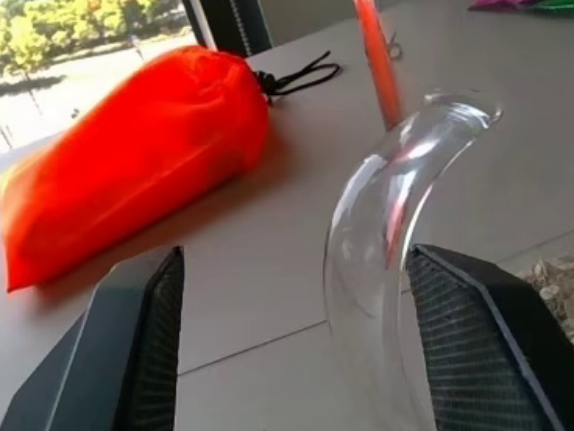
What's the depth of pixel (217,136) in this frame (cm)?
32.6 cm
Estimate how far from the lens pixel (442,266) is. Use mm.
94 mm
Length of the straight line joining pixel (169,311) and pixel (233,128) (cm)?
25.6 cm
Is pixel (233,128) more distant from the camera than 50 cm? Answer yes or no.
no
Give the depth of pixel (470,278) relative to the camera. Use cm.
8.4 cm
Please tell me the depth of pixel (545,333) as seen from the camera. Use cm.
7.3 cm
